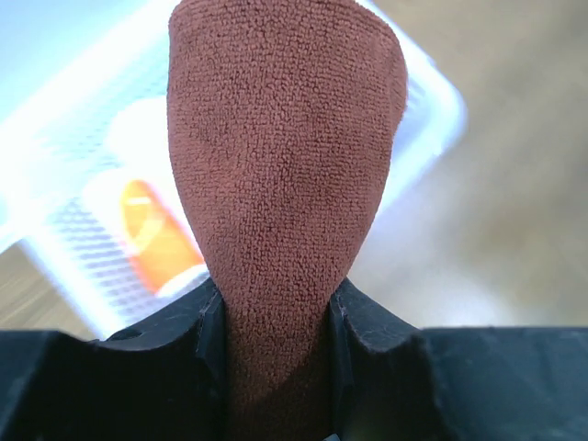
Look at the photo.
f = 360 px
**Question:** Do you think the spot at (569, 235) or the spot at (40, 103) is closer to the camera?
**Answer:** The spot at (40, 103) is closest.

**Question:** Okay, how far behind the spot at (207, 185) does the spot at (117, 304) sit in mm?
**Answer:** About 191 mm.

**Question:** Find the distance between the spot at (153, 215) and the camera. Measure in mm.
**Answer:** Its depth is about 343 mm.

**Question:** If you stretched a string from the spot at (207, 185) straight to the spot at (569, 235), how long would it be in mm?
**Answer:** Straight line: 447 mm.

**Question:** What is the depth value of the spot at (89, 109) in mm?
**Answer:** 325 mm from the camera.

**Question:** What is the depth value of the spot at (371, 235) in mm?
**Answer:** I'd say 399 mm.

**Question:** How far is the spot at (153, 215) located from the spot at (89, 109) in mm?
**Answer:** About 111 mm, straight-line.

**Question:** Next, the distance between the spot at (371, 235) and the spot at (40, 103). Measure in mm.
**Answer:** 339 mm

